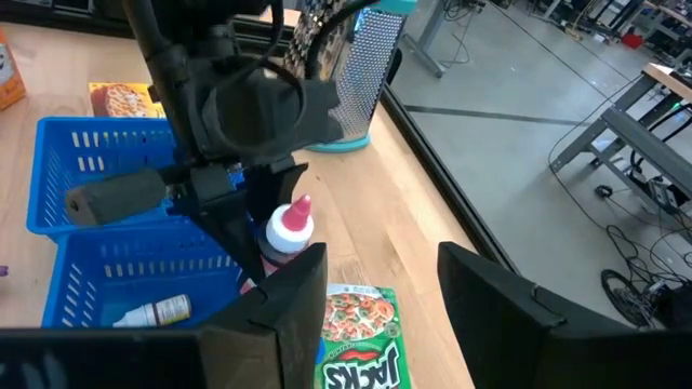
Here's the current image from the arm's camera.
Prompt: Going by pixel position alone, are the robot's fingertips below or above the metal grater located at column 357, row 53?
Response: Below.

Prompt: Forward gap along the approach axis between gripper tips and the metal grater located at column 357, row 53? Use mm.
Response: ~305 mm.

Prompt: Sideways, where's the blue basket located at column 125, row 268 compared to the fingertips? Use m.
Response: 0.176 m to the left.

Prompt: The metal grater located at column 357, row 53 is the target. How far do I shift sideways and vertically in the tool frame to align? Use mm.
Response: 2 mm to the left, then 68 mm up.

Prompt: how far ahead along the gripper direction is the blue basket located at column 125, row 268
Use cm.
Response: ~12.5 cm.

